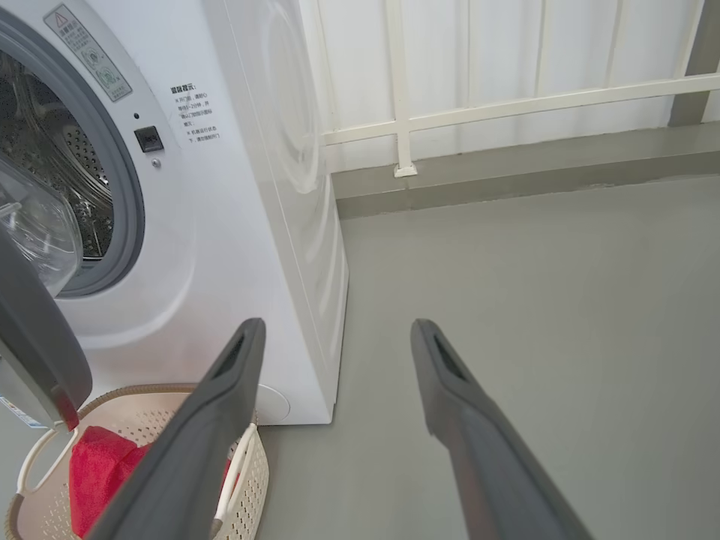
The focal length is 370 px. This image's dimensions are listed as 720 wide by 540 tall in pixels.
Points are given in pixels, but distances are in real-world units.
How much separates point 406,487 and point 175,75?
1.800ft

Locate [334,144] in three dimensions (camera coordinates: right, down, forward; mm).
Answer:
(-99, -454, 1378)

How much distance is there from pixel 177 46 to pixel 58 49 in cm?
12.0

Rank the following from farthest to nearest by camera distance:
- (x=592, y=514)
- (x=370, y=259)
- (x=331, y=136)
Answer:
(x=331, y=136) > (x=370, y=259) > (x=592, y=514)

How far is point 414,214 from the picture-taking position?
1.246 metres

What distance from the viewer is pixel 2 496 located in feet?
1.782

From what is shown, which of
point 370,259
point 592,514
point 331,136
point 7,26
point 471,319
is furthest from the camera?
point 331,136

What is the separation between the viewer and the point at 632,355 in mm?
651

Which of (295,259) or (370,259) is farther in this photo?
(370,259)

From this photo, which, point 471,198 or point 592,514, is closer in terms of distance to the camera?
point 592,514

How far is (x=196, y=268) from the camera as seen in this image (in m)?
0.407

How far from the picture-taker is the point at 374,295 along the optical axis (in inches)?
35.37

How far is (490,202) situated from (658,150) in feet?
1.655

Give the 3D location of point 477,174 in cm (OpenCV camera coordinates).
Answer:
(36.8, -30.2, 124.3)

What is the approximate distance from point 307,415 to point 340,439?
70 millimetres

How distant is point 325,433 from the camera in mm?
589

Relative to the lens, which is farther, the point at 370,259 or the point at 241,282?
the point at 370,259

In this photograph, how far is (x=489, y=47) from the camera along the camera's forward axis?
1208mm

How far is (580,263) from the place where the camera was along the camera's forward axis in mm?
898

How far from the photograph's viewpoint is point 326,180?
75.4 cm

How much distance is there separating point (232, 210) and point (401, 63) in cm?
100.3

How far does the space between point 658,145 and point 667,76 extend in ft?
0.726

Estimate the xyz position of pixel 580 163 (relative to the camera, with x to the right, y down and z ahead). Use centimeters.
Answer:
(65.2, -31.4, 118.1)
